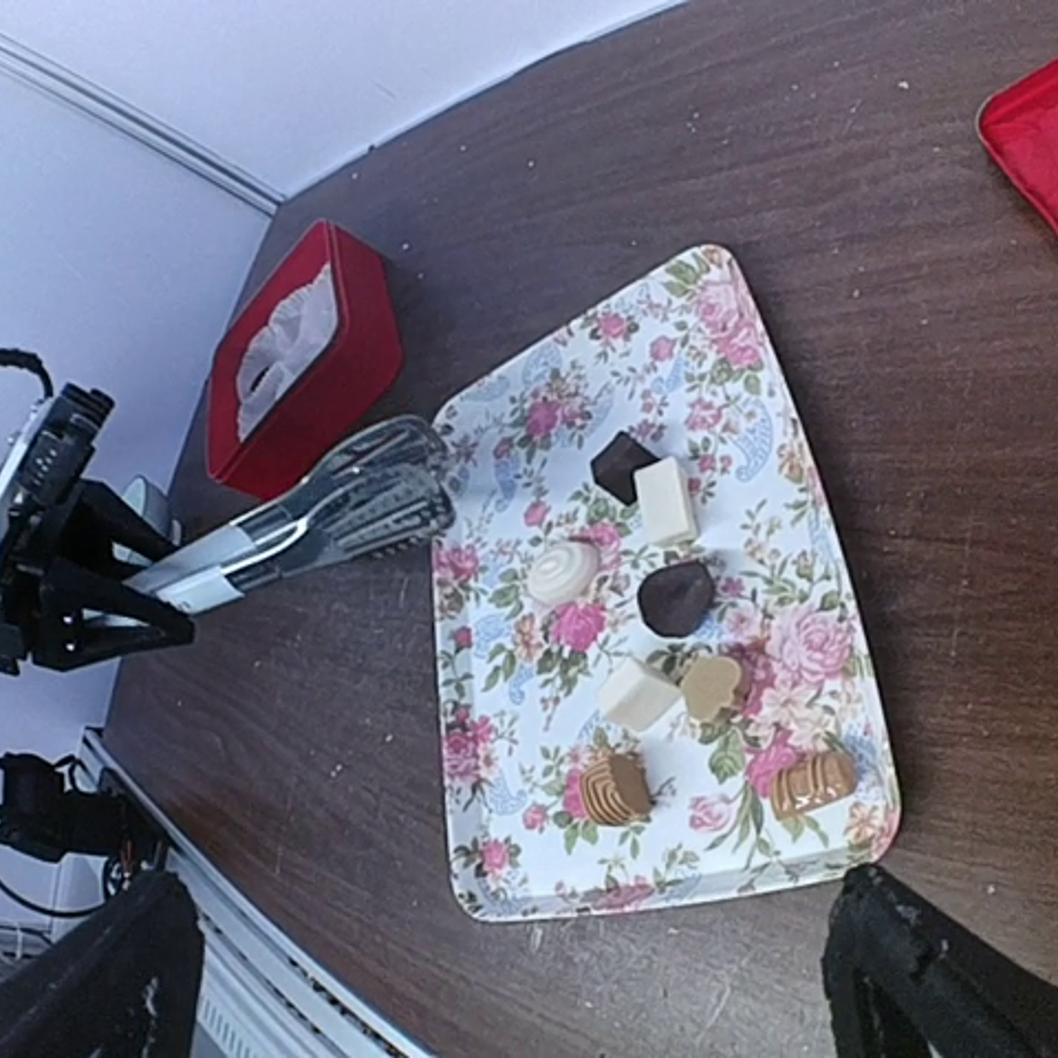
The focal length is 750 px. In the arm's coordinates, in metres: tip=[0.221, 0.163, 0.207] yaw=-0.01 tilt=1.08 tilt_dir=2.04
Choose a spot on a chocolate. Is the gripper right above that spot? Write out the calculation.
Chocolate: pixel (673, 596)
Going straight down, the gripper lands at: (881, 869)
Offset right in the picture ≈ -0.062 m
Offset up in the picture ≈ 0.118 m
Picture right, in the arm's axes = (cos(yaw), sin(yaw)) = (cos(-0.01), sin(-0.01)) = (1.000, -0.010)
Picture up, in the arm's axes = (-sin(yaw), cos(yaw)) = (0.010, 1.000)
Move = offset right * picture right + offset up * picture up = -0.062 * (1.000, -0.010) + 0.118 * (0.010, 1.000) = (-0.061, 0.119) m
Target = tip + move = (0.221, 0.163) + (-0.061, 0.119) = (0.160, 0.282) m
Distance to move = sqrt((-0.061)^2 + 0.119^2) = 0.134 m
Lined up (within 0.02 m)? 0.134 >= 0.02, so no
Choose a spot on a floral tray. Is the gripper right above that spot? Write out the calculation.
Floral tray: pixel (673, 364)
Going straight down, the gripper lands at: (881, 869)
Offset right in the picture ≈ -0.051 m
Offset up in the picture ≈ 0.241 m
Picture right, in the arm's axes = (cos(yaw), sin(yaw)) = (cos(-0.01), sin(-0.01)) = (1.000, -0.010)
Picture up, in the arm's axes = (-sin(yaw), cos(yaw)) = (0.010, 1.000)
Move = offset right * picture right + offset up * picture up = -0.051 * (1.000, -0.010) + 0.241 * (0.010, 1.000) = (-0.049, 0.242) m
Target = tip + move = (0.221, 0.163) + (-0.049, 0.242) = (0.172, 0.405) m
Distance to move = sqrt((-0.049)^2 + 0.242^2) = 0.247 m
Lined up (within 0.02 m)? 0.247 >= 0.02, so no
